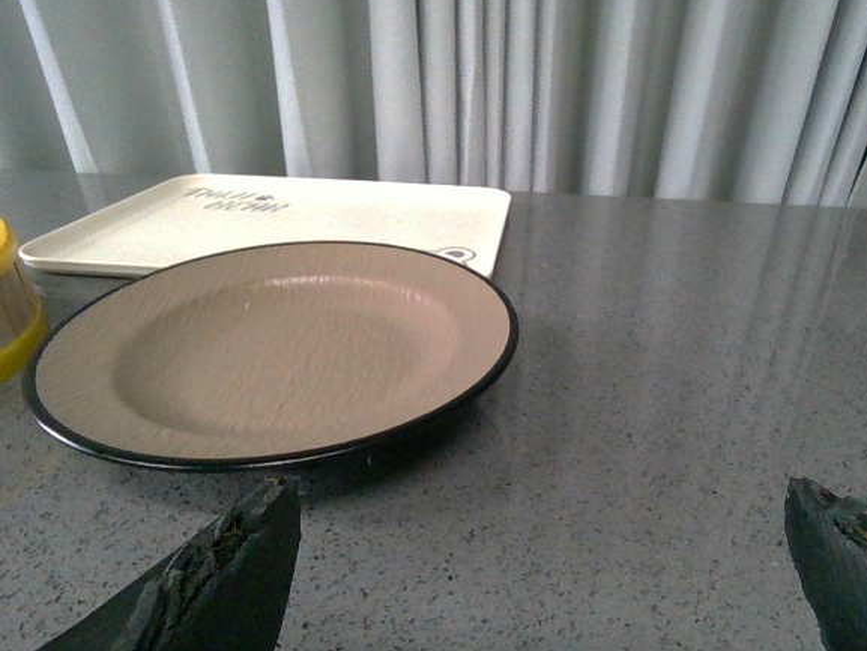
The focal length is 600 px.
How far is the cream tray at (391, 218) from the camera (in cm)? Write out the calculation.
Actual size ≈ 40.0 cm
Edge pixels: (66, 224), (504, 224)
Apparent size = 504 - 66 = 438 px
Depth = focal length × actual size / apparent size = 600 × 40.0 / 438 = 54.8 cm
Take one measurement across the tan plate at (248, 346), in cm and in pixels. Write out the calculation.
Actual size ≈ 21.2 cm
Edge pixels: (28, 372), (517, 343)
Apparent size = √((517 - 28)² + (372 - 343)²) = 490 px
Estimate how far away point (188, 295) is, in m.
0.34
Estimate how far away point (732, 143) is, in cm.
69.5
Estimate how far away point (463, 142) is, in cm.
68.5
